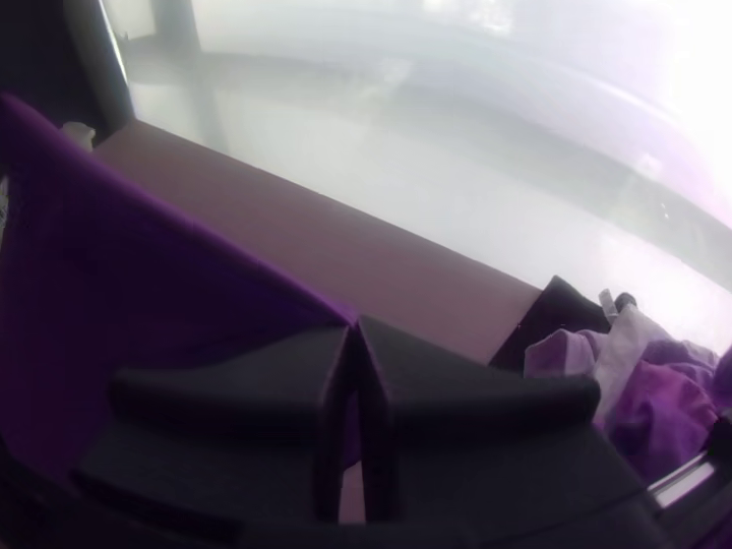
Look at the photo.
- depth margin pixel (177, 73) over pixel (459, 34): 0.30 meters
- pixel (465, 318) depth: 0.38 meters
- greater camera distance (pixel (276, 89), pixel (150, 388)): pixel (276, 89)
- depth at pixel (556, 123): 0.34 meters
